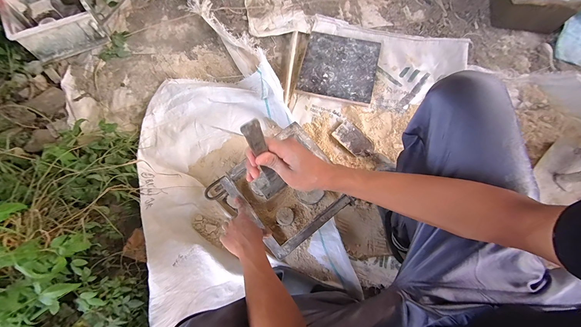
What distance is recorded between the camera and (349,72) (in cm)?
81.8

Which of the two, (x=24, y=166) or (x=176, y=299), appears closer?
(x=176, y=299)

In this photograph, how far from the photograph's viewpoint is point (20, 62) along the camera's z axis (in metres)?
0.773

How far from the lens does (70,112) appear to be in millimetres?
788

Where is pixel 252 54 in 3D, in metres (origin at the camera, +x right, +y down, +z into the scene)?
(-0.131, -0.374, 0.842)

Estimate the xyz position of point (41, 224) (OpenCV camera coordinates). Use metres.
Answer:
(-0.565, 0.138, 0.559)

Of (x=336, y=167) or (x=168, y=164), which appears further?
(x=168, y=164)

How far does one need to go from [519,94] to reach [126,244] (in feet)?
4.052

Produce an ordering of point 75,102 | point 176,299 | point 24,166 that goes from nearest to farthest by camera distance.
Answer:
point 176,299 < point 24,166 < point 75,102

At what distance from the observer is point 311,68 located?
827mm

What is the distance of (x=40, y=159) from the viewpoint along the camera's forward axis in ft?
1.949

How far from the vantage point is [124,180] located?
2.195 feet

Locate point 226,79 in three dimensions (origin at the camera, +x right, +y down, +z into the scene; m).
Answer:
(-0.221, -0.289, 0.842)

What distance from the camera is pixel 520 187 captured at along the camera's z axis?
1.075ft

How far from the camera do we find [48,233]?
55.6 centimetres

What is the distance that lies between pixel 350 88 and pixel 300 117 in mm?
191

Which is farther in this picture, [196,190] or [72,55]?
[72,55]

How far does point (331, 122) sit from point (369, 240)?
1.215 feet

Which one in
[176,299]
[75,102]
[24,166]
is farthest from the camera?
[75,102]

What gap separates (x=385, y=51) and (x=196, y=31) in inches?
26.71

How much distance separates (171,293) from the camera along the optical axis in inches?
22.76

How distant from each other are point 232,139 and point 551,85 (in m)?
1.010

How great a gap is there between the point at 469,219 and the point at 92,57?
1.151m
